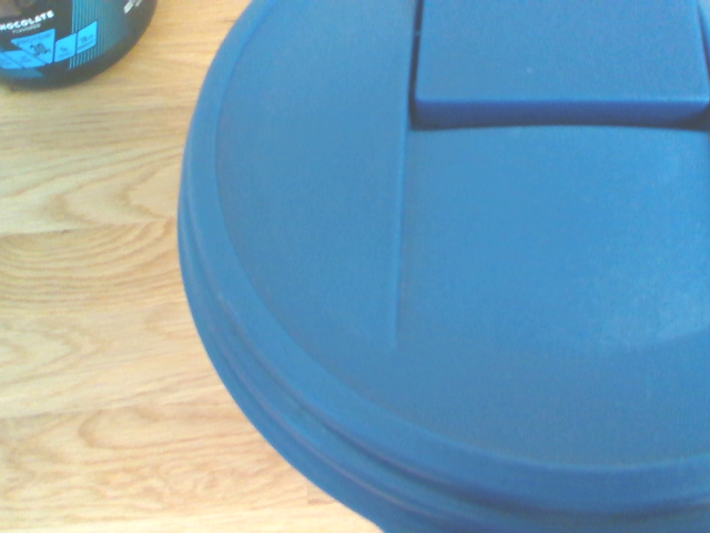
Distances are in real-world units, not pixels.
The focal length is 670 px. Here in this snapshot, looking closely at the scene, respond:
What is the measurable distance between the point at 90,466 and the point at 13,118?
215 millimetres

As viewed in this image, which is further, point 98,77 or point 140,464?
point 98,77

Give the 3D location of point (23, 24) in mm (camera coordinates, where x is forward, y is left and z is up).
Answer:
(359, 176, 125)

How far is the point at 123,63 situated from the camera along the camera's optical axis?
0.408 meters

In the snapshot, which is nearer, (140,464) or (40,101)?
(140,464)

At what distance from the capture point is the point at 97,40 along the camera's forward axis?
38.8 cm

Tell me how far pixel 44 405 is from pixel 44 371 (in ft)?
0.056

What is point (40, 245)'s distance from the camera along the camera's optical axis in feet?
1.166

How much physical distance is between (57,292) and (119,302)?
3.4cm

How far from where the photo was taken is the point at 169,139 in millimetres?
382

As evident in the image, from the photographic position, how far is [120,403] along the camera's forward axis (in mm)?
313

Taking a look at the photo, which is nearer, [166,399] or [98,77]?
[166,399]

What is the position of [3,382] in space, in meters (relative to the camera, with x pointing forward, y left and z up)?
(0.322, 0.167, -0.058)

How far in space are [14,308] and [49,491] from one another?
9.5cm

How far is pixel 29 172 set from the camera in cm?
37.8

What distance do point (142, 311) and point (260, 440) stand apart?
0.090 metres

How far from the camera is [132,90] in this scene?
399 mm

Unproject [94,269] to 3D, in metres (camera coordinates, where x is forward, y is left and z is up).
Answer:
(0.347, 0.134, -0.004)

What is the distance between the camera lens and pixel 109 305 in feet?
1.104

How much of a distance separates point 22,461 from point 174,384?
7.3 centimetres

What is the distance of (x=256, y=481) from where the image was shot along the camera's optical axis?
0.292 m
